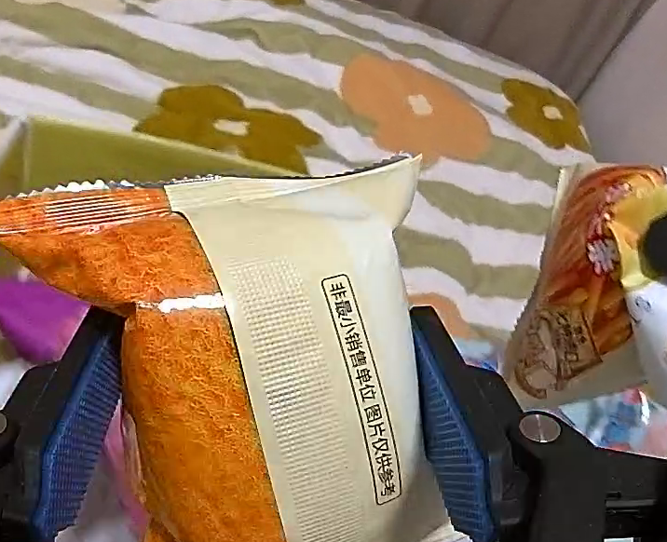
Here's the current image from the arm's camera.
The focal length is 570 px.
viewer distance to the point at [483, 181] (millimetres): 984
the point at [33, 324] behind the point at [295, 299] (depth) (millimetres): 191
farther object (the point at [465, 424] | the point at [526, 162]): point at [526, 162]
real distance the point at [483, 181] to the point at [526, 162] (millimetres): 137
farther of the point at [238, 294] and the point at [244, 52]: point at [244, 52]
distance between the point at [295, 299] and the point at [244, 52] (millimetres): 923
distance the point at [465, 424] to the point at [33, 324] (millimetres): 274
